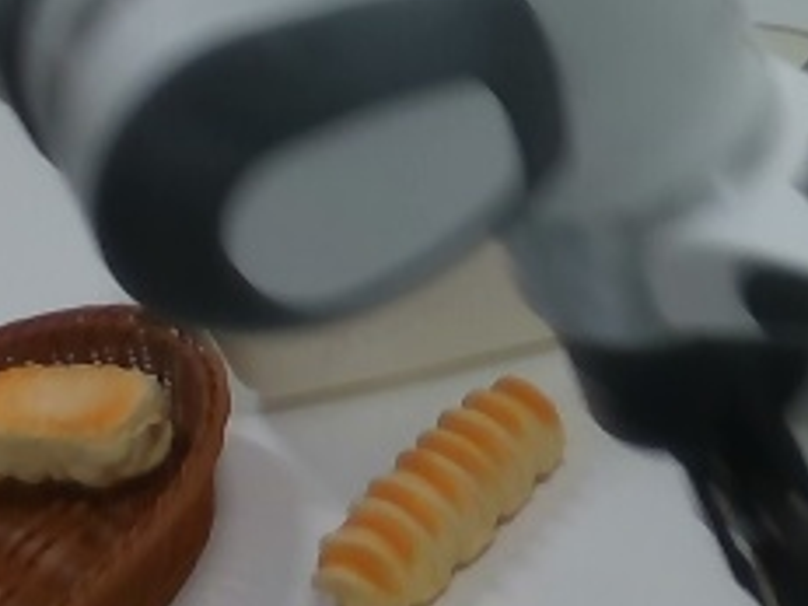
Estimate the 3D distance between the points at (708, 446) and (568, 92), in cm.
14.3
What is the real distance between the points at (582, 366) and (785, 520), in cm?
7.2
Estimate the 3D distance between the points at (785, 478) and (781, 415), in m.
0.022
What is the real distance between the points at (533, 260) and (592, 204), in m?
0.033
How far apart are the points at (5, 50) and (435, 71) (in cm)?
13.5
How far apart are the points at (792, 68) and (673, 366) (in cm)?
8.8
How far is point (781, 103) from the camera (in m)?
0.564
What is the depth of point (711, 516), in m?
0.630
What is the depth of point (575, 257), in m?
0.550
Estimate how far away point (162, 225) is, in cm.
47.1
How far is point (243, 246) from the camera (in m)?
0.472
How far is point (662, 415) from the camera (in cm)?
59.4
